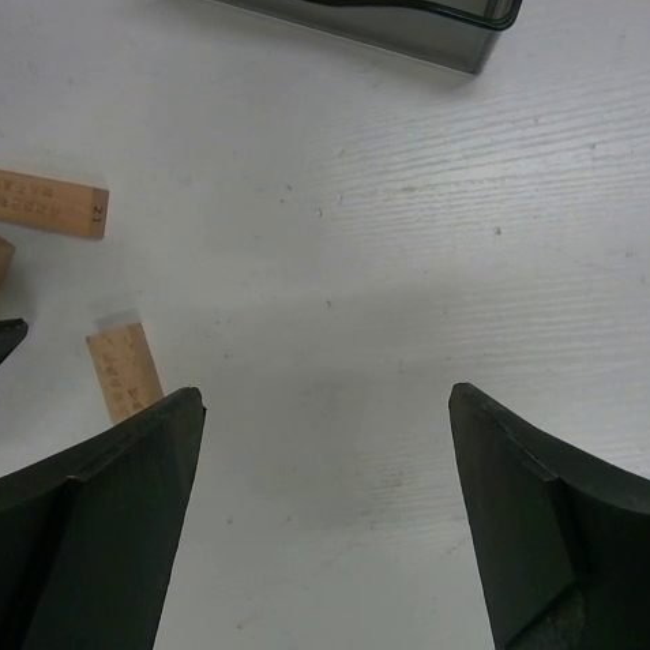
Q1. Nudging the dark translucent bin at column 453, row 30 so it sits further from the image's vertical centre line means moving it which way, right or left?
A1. right

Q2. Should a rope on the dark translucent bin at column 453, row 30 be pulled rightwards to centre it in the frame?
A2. no

